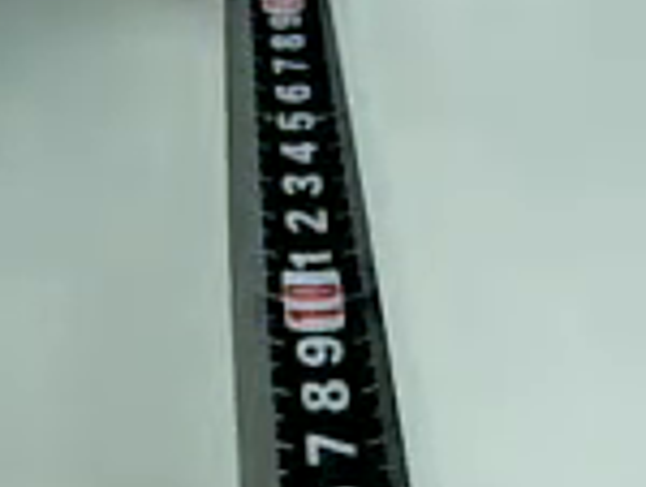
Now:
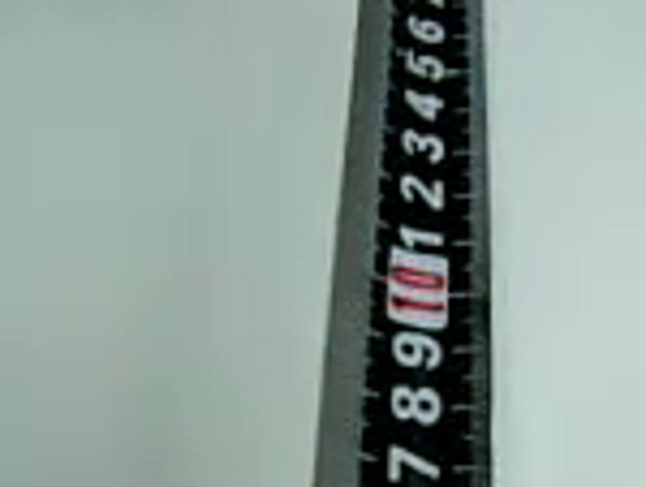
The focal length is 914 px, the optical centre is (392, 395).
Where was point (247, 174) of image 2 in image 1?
[143, 304]
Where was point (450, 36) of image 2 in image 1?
[312, 152]
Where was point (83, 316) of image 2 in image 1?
[7, 454]
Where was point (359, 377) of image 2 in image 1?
[269, 467]
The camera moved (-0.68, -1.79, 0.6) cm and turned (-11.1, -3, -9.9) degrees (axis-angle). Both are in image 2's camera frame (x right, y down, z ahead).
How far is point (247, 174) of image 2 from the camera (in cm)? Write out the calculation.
Same point in image 1: (143, 304)
Lens distortion: too large to triangulate
Depth ≈ 16.5 cm
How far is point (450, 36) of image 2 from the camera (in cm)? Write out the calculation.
Same point in image 1: (312, 152)
Lens distortion: too large to triangulate
Depth ≈ 17.4 cm
